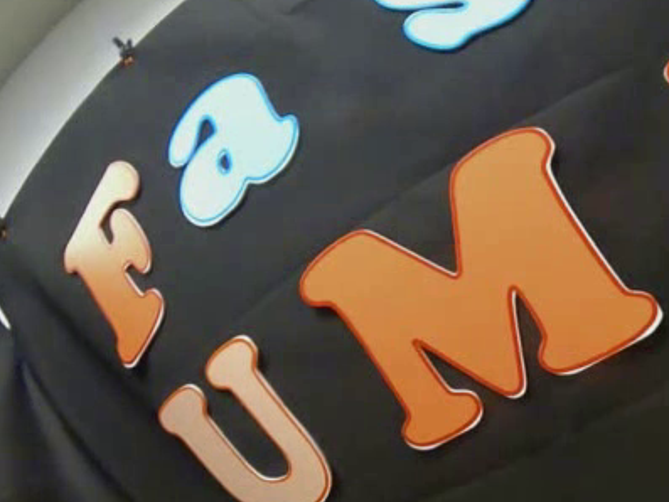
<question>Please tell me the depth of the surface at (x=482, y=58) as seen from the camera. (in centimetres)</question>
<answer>Approximately 64.1 cm</answer>
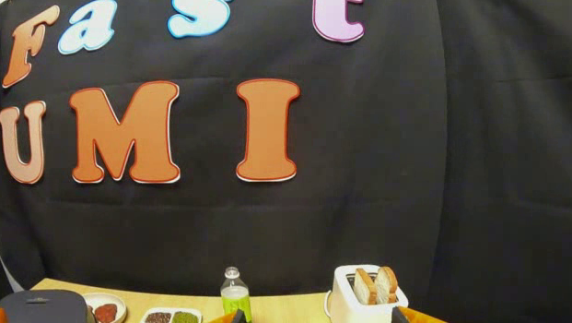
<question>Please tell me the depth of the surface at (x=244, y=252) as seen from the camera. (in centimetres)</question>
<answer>Approximately 84.8 cm</answer>
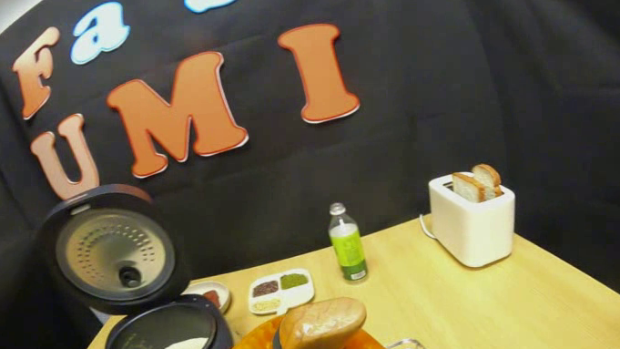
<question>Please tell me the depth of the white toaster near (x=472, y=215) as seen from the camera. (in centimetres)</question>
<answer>Approximately 51.1 cm</answer>
